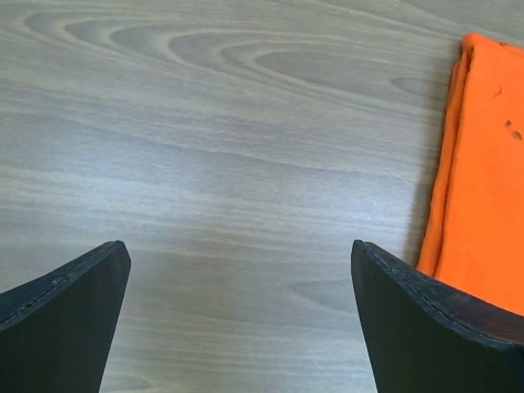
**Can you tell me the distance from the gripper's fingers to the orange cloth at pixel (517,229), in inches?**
Roughly 9.0 inches

